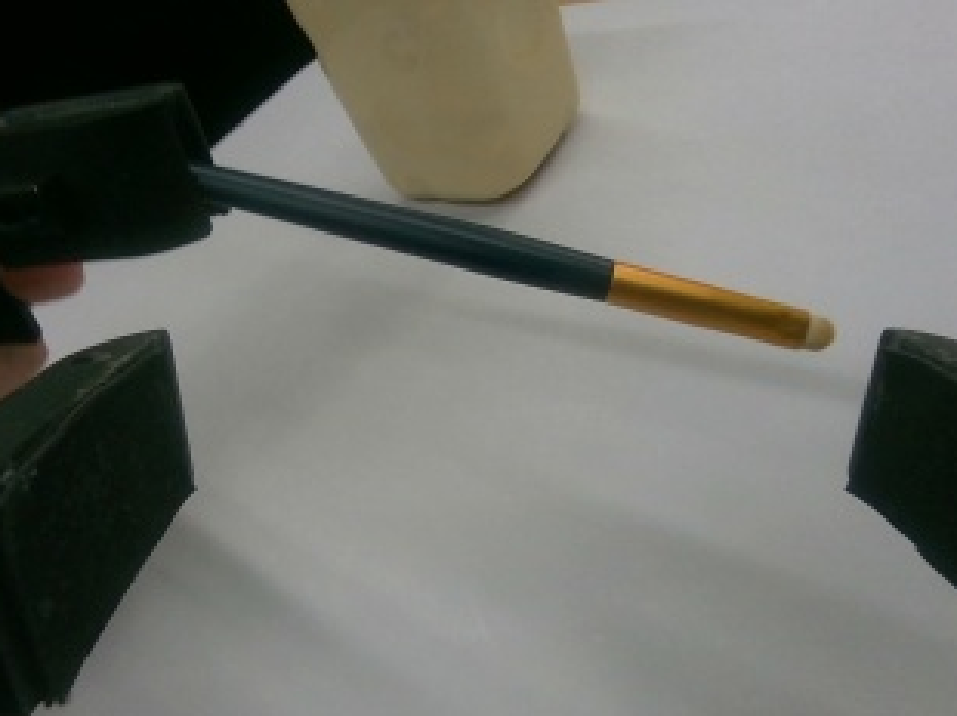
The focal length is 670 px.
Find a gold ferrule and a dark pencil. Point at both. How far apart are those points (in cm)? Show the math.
Gold ferrule: pixel (671, 297), depth ≈ 11.7 cm
Dark pencil: pixel (498, 254), depth ≈ 12.0 cm
Offset in the image plane ≈ 3.1 cm
Depth offset = 12.0 − 11.7 = 0.3 cm
Straight-line distance = √(offset in the image plane² + depth offset²) = √(3.1² + 0.3²) = 3.1 cm
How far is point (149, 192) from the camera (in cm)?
11.1
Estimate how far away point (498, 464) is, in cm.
20.9
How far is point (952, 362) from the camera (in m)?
0.076
